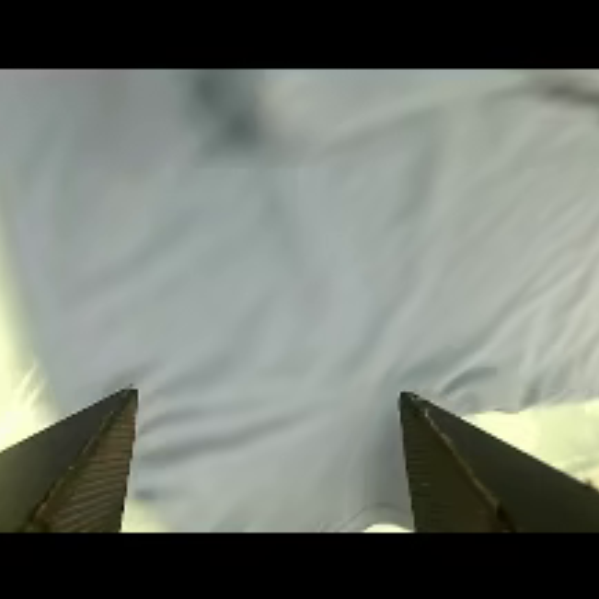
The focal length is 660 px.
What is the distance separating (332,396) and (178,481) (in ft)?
0.278

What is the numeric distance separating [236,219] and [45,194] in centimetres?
6.9

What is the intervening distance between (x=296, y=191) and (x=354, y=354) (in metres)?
0.100

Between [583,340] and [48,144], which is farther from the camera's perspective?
[583,340]

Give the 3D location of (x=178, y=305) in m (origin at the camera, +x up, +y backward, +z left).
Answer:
(-0.002, -0.248, 0.046)

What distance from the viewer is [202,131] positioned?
0.217 meters

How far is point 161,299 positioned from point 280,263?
2.00 inches

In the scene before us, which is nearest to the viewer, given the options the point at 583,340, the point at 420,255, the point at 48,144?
the point at 48,144

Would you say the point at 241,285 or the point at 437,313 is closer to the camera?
the point at 241,285

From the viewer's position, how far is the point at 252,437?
0.311 metres

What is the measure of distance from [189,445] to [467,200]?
0.168 metres

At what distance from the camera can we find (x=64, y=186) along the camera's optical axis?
7.92 inches

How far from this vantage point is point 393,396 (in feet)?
1.171

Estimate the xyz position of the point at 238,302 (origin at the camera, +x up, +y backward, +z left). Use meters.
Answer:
(-0.001, -0.263, 0.024)

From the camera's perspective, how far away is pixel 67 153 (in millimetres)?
196

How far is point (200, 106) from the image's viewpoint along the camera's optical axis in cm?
21.2

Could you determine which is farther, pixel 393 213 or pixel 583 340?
pixel 583 340

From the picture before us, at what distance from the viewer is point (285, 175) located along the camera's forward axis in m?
0.245

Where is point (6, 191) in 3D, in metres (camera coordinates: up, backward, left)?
(0.032, -0.192, 0.086)

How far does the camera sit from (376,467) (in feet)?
1.267

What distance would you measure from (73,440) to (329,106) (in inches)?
7.04

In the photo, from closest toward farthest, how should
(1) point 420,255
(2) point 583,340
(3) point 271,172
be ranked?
(3) point 271,172 → (1) point 420,255 → (2) point 583,340

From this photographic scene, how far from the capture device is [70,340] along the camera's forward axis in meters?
0.229
